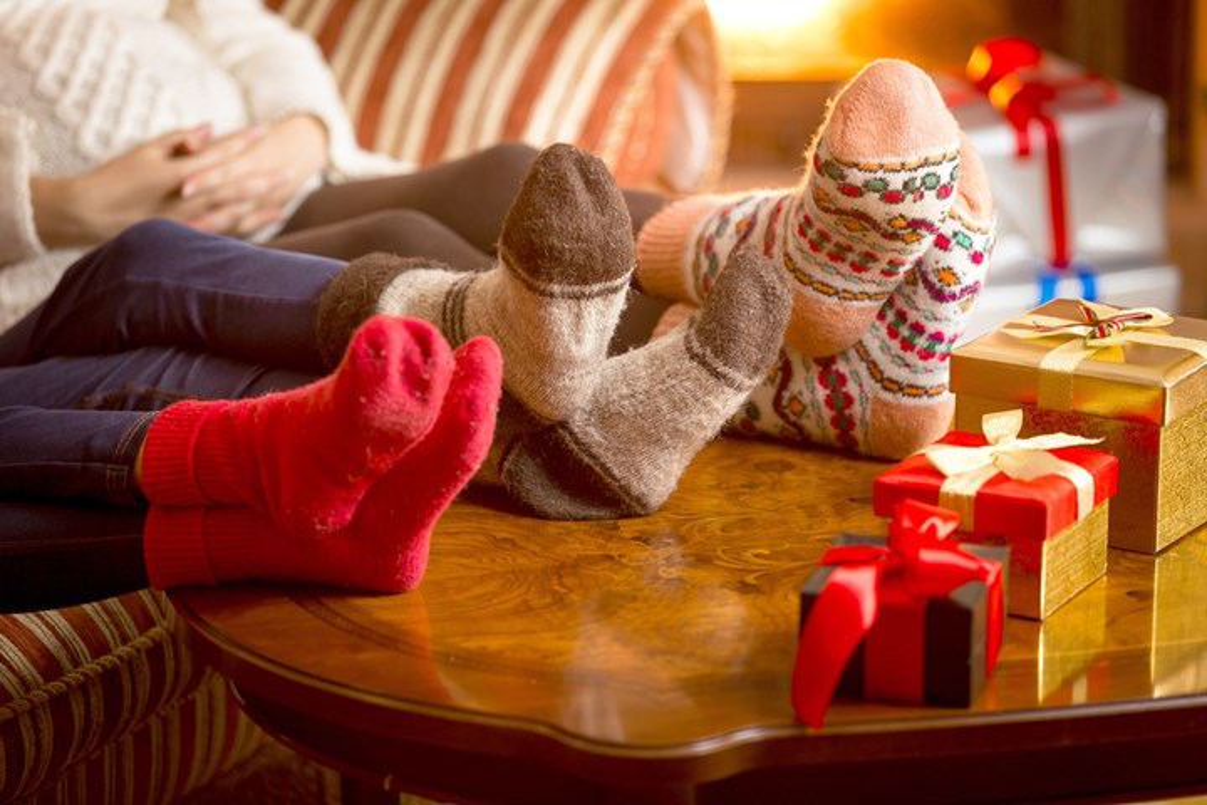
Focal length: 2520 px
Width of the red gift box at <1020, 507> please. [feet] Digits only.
0.4
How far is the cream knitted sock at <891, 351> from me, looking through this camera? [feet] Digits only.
5.8
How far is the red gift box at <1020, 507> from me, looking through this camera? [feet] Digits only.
4.9
